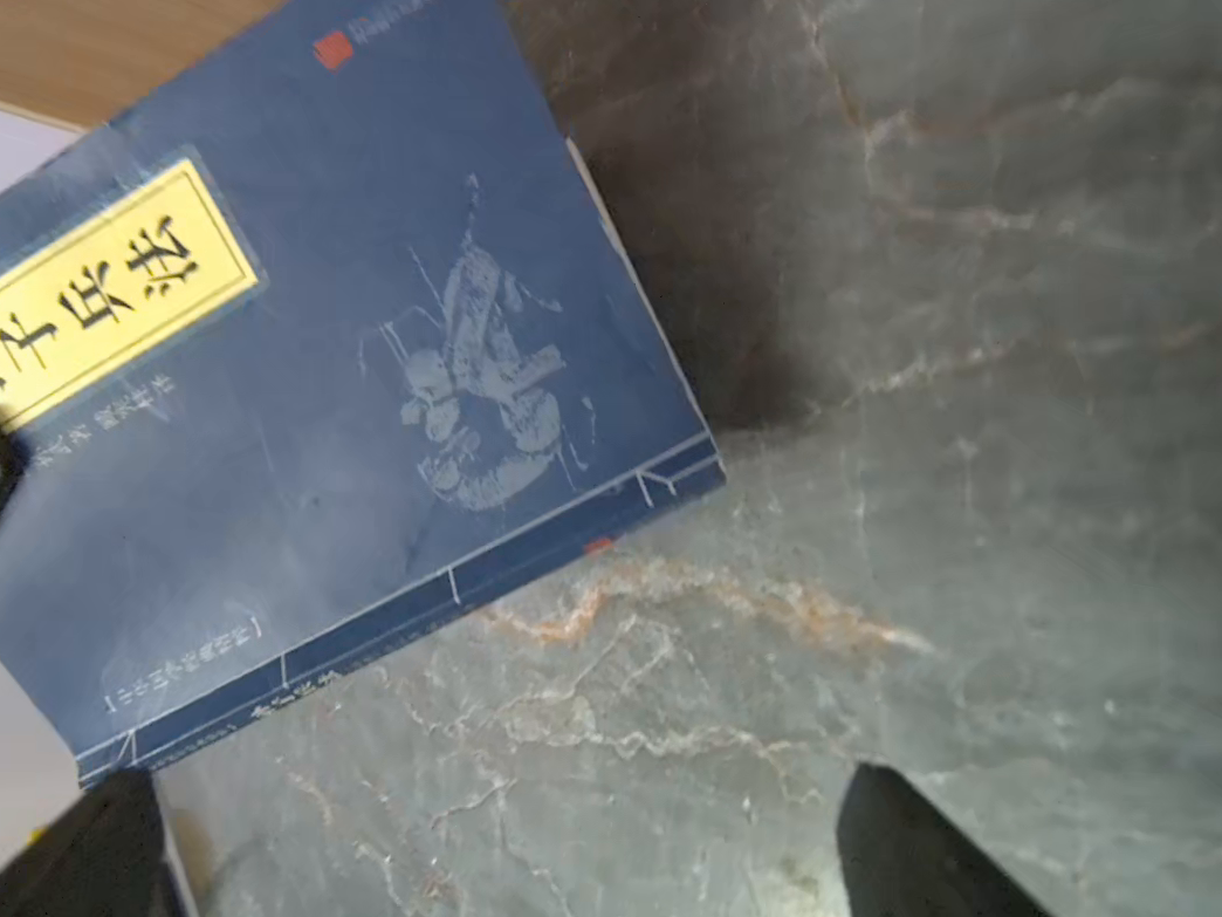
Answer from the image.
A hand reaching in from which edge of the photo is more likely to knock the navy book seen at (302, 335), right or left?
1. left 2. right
1

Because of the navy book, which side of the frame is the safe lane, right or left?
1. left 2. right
2

